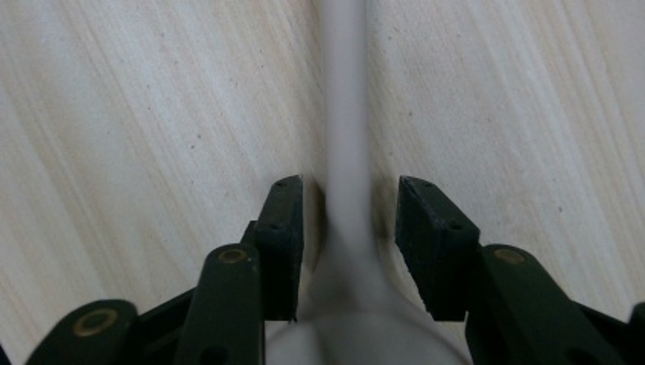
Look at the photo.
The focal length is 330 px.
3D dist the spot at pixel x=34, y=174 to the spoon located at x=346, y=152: 10.9 centimetres
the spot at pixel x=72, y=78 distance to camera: 11.1 centimetres
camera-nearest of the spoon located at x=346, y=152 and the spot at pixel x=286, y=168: the spoon located at x=346, y=152
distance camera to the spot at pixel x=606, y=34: 10.8 centimetres
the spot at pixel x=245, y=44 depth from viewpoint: 11.0 centimetres
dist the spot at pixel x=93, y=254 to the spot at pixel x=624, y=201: 18.4 centimetres
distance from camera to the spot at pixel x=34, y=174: 11.4 centimetres
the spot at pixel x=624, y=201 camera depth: 11.2 centimetres
